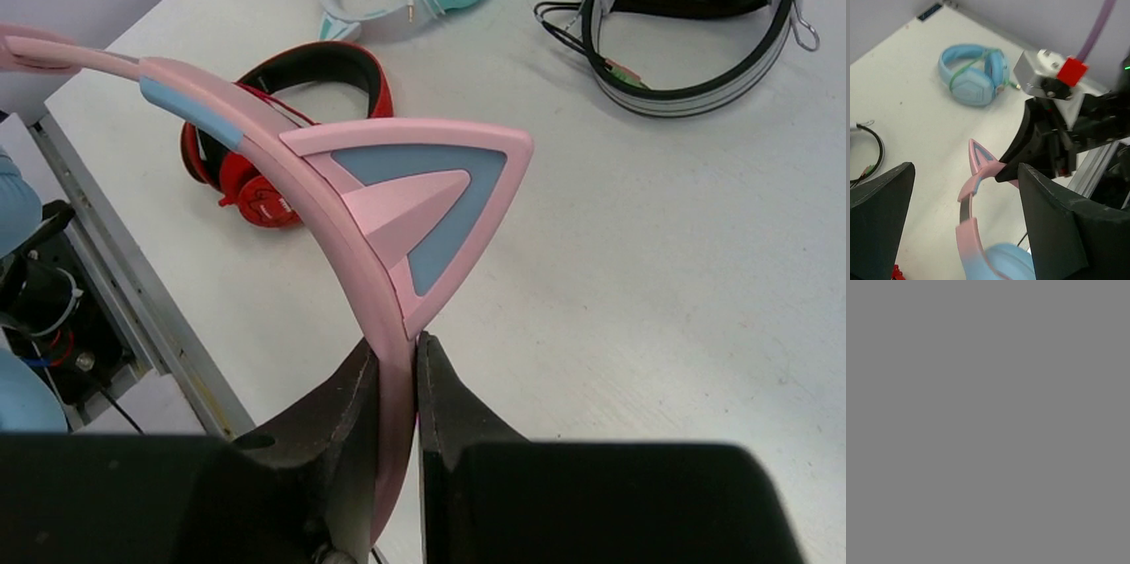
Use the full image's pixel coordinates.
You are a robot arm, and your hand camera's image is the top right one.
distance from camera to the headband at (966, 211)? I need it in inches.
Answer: Relative to the camera, the headband at (966, 211) sits at a depth of 9.2 in.
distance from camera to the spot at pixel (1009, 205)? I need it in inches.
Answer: Relative to the camera, the spot at pixel (1009, 205) sits at a depth of 21.1 in.
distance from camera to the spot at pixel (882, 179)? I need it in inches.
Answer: Relative to the camera, the spot at pixel (882, 179) sits at a depth of 4.2 in.
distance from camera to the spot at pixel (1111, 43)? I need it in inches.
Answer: Relative to the camera, the spot at pixel (1111, 43) sits at a depth of 25.3 in.
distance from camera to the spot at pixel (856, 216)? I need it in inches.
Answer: Relative to the camera, the spot at pixel (856, 216) sits at a depth of 2.9 in.
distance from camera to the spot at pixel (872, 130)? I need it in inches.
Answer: Relative to the camera, the spot at pixel (872, 130) sits at a depth of 20.6 in.
